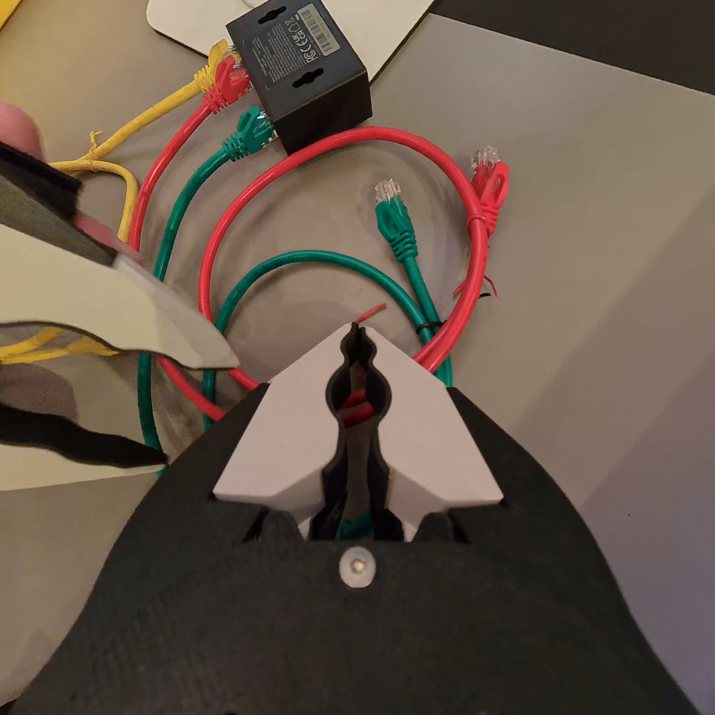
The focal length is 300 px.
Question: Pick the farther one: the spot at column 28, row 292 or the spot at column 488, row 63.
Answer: The spot at column 488, row 63.

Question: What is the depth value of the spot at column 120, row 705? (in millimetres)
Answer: Somewhere near 37 mm.

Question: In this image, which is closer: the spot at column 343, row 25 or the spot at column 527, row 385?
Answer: The spot at column 527, row 385 is closest.

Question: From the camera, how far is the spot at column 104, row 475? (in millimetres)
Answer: 116 mm, roughly.

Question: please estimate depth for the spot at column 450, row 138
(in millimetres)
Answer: It's 162 mm away.

